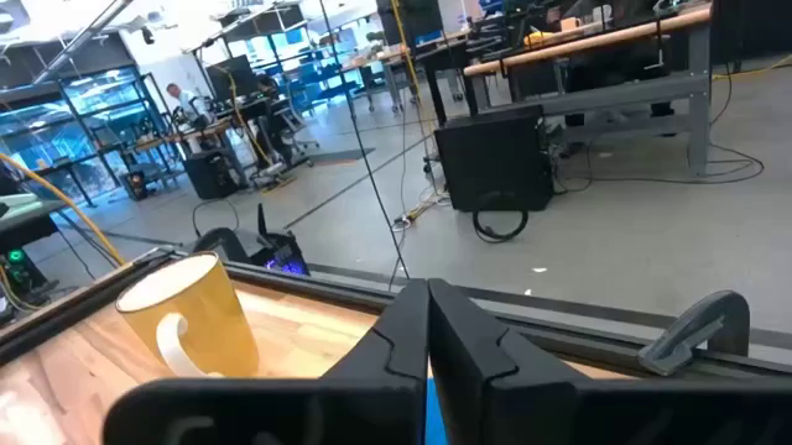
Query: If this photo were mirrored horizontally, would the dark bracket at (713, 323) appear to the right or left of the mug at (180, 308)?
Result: left
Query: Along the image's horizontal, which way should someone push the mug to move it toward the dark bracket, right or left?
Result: right
